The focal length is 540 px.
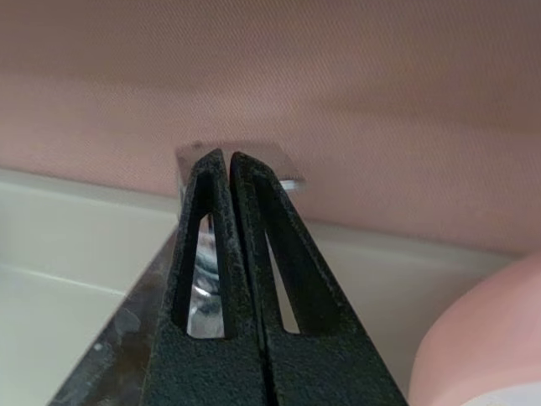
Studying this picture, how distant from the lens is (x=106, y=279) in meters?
0.342

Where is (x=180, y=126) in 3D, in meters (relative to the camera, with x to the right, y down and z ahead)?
(-0.048, -0.041, 0.280)

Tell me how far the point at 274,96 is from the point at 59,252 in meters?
0.179

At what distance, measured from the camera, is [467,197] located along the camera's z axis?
27.2 centimetres

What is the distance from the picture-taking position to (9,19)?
26.0 centimetres

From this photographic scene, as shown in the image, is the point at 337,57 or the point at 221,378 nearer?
the point at 221,378

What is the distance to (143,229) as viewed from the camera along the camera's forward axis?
1.021ft

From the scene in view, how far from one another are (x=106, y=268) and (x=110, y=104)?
0.113 meters

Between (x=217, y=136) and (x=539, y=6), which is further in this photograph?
(x=217, y=136)

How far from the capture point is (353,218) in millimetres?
294

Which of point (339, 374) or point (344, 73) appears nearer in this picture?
point (339, 374)

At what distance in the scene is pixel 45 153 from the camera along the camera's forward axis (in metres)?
0.309

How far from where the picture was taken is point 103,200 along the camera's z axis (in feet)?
1.006

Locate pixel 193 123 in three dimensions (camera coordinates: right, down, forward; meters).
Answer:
(-0.041, -0.041, 0.277)

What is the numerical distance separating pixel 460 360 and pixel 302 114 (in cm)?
12.5

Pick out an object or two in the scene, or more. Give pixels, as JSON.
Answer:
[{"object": "chrome faucet lever", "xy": [270, 156]}]

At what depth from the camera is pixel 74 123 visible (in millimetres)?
292

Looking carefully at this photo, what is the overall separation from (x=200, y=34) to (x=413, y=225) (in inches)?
5.66
